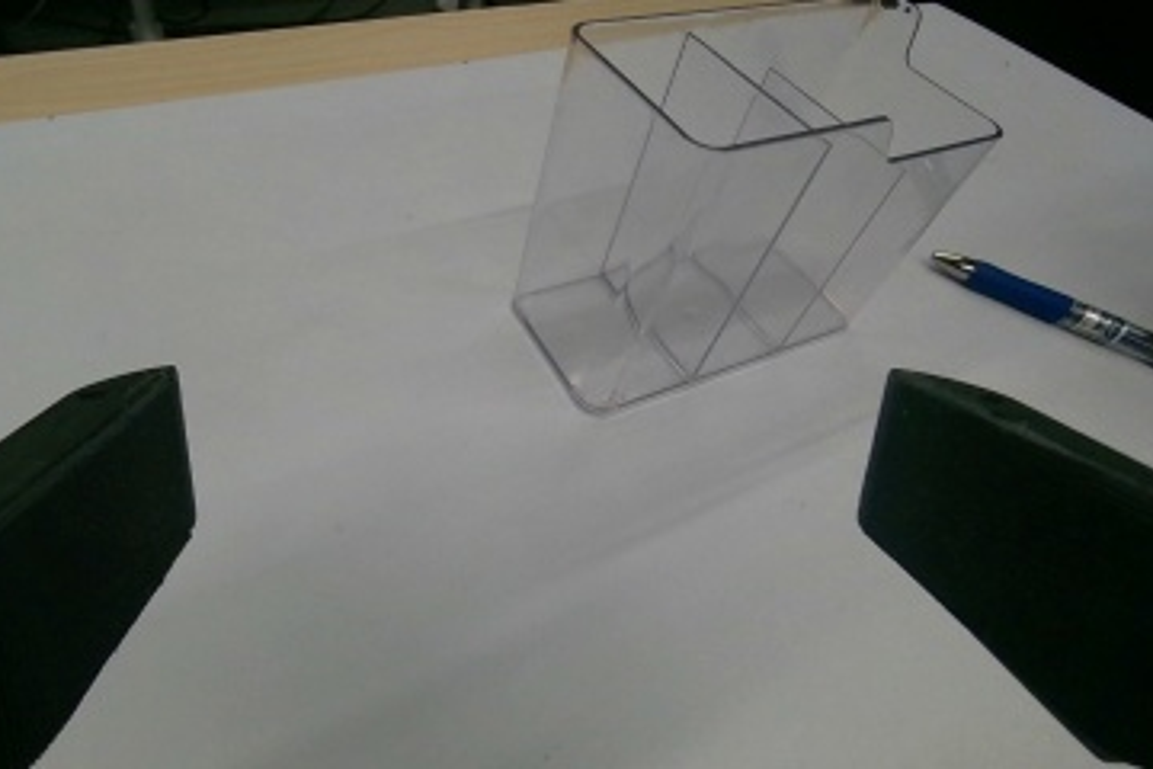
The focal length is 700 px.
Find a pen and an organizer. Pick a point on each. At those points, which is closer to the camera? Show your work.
Pen: at (991, 280), depth ≈ 29.1 cm
Organizer: at (760, 152), depth ≈ 15.8 cm
Depths: 15.8 < 29.1
Closer to the camera: organizer
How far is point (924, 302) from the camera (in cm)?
28.9
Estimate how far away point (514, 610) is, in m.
0.187
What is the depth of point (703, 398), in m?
0.241
